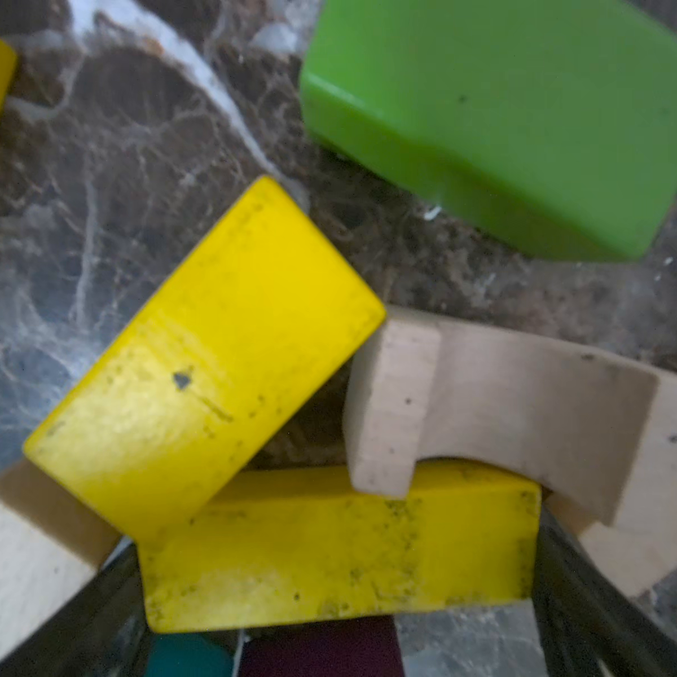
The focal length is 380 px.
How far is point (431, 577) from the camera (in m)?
0.084
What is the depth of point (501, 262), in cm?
9.0
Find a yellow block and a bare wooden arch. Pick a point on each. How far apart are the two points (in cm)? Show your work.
Yellow block: at (337, 551), depth ≈ 8.2 cm
Bare wooden arch: at (508, 410), depth ≈ 8.5 cm
Offset in the image plane ≈ 4.7 cm
Depth offset = 8.5 − 8.2 = 0.3 cm
Distance = √(offset in the image plane² + depth offset²) = √(4.7² + 0.3²) = 4.7 cm
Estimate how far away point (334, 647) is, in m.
0.097
